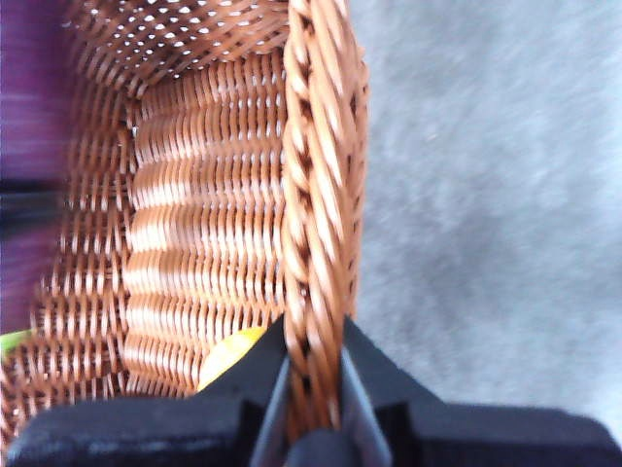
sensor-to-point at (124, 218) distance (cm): 25.8
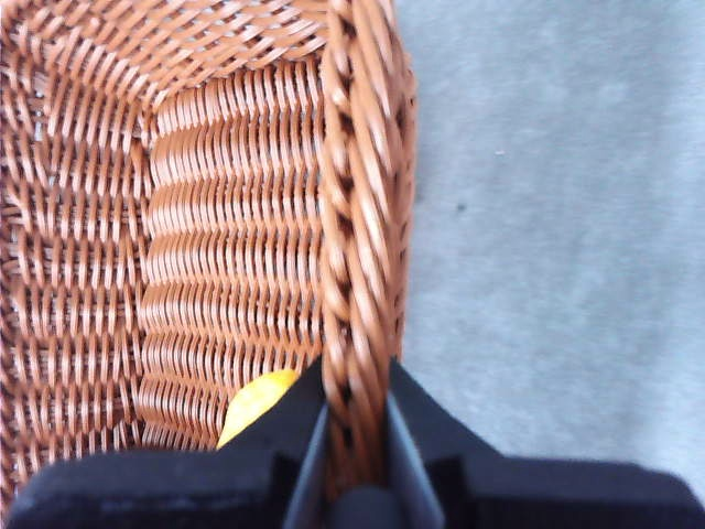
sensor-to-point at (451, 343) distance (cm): 24.8
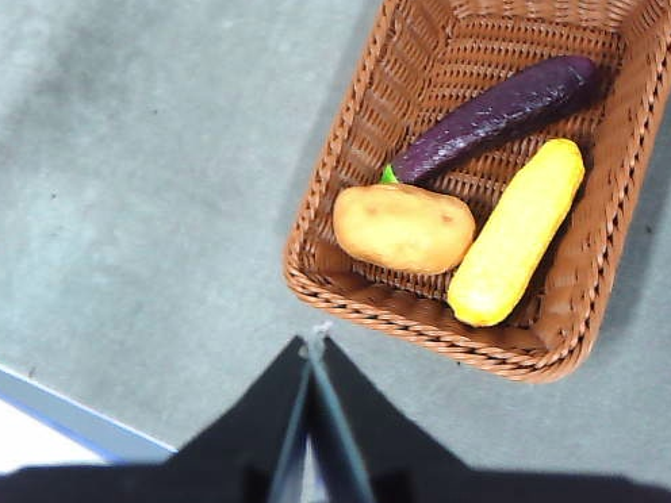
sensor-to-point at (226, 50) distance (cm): 53.9
